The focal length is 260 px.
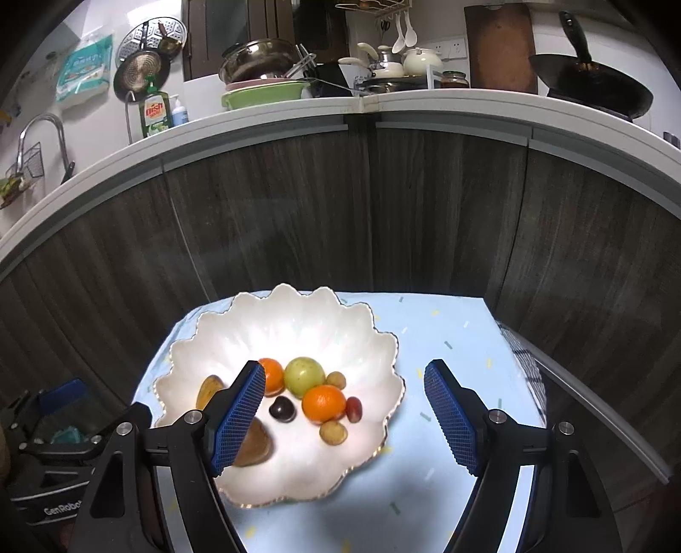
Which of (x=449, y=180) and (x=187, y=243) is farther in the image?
(x=187, y=243)

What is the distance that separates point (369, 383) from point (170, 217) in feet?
1.46

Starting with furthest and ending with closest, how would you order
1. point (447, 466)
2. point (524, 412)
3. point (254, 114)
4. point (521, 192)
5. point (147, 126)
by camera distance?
point (147, 126) → point (254, 114) → point (521, 192) → point (524, 412) → point (447, 466)

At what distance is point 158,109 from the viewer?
52.4cm

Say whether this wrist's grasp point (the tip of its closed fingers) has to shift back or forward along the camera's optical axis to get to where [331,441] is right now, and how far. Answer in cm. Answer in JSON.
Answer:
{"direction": "forward", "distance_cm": 10.2}

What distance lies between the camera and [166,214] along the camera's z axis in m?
0.39

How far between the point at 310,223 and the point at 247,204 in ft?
0.51

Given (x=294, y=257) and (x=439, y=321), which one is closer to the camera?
(x=439, y=321)

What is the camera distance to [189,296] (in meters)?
0.50

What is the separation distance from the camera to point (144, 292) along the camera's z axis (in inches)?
17.01

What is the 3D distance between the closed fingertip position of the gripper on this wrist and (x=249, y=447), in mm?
161

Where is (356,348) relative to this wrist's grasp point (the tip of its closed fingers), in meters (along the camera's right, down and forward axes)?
(0.015, 0.032, 0.191)

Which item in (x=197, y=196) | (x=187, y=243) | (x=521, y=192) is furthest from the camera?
(x=187, y=243)

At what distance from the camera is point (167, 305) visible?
474 millimetres

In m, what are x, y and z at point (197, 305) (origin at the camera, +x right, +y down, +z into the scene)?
(-0.324, 0.028, 0.517)

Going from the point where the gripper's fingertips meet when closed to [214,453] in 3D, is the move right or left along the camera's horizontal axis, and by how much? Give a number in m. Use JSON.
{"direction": "left", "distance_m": 0.041}

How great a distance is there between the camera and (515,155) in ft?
0.90

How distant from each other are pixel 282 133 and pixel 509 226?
17.39 inches

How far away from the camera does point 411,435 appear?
247 mm

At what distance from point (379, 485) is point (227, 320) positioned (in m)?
0.28

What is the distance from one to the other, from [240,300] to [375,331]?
0.19 m

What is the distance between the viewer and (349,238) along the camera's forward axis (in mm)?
657

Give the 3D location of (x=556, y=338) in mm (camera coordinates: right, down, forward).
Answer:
(341, 74, 315)

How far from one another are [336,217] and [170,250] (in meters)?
0.38

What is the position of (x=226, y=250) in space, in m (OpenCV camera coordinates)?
(-0.243, -0.087, 0.499)

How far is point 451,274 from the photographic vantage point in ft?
1.61

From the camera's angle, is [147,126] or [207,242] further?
[147,126]
